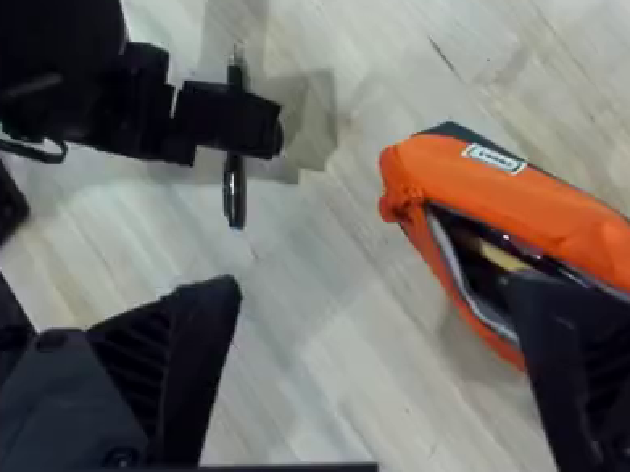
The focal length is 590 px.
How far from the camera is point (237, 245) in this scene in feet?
1.610

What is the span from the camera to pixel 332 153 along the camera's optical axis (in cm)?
45.2

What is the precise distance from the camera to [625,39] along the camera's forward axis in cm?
36.1

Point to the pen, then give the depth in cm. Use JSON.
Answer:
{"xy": [236, 192], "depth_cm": 48.2}

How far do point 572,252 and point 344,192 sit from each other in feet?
0.636

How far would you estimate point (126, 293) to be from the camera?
54.2 centimetres

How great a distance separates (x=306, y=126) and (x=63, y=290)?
0.947 feet

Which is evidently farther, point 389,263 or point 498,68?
point 389,263

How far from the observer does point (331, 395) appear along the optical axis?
0.460m

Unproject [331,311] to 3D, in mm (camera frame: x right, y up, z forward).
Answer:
(13, -59, 457)

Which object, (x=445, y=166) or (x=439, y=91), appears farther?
(x=439, y=91)

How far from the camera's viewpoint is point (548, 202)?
0.317 meters

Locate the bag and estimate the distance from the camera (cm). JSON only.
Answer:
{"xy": [540, 239], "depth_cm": 30.0}

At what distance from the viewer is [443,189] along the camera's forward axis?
1.065 ft

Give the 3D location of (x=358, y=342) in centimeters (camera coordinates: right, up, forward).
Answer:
(3.4, -8.1, 44.9)

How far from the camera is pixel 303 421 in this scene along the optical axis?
47.1cm

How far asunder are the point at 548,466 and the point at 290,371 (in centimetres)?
20.5

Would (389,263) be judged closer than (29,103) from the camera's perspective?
No

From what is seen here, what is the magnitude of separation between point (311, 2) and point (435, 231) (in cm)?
22.8
